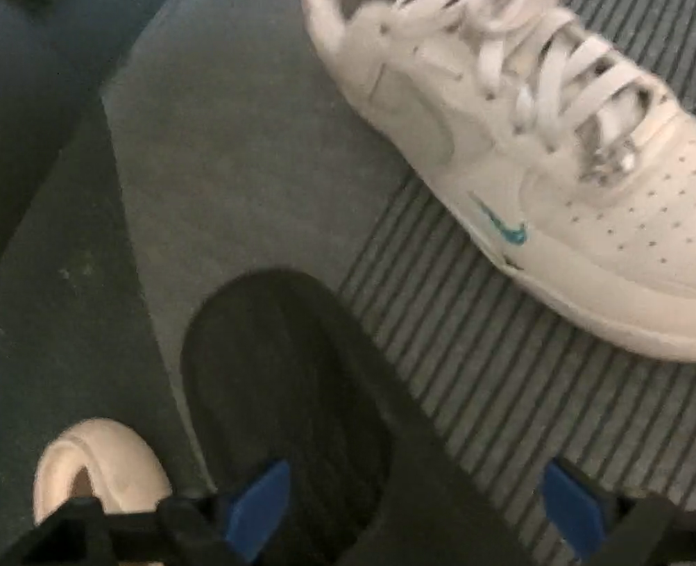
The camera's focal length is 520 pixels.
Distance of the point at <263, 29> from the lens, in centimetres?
Approx. 36.7 cm

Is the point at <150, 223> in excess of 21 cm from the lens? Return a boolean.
True

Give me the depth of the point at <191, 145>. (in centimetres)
Approx. 35.3 cm

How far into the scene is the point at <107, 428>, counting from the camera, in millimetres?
Approx. 274 mm

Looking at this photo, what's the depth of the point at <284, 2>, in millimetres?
Approx. 370 mm

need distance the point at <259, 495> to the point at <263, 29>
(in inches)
Approx. 14.1 in

